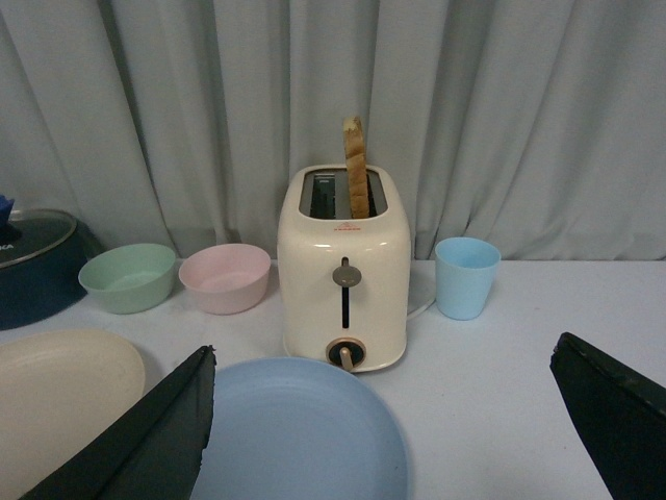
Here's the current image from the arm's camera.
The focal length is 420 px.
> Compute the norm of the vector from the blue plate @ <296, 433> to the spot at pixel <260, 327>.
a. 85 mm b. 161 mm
b. 161 mm
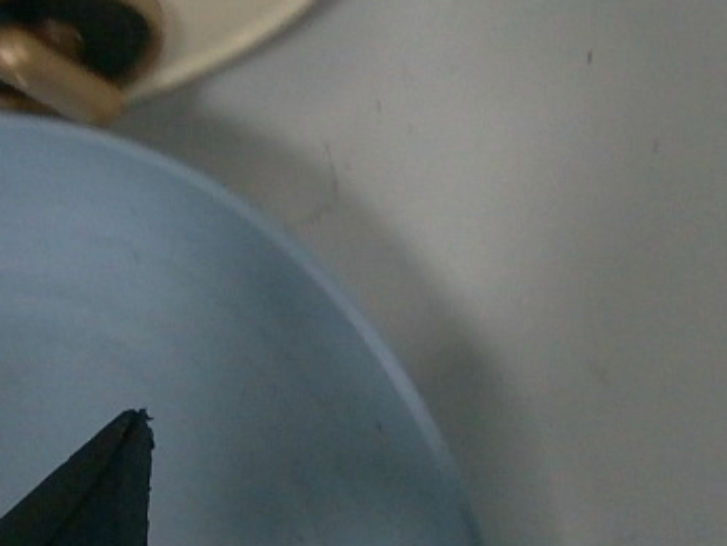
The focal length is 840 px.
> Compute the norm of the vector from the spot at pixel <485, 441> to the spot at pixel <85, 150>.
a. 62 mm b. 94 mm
b. 94 mm
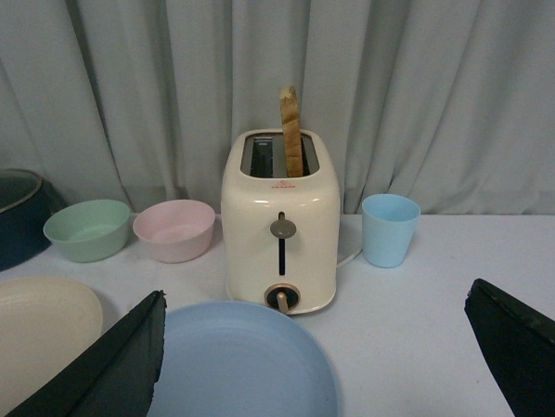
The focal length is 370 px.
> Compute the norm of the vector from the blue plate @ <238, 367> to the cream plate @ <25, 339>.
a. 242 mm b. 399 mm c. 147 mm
a. 242 mm
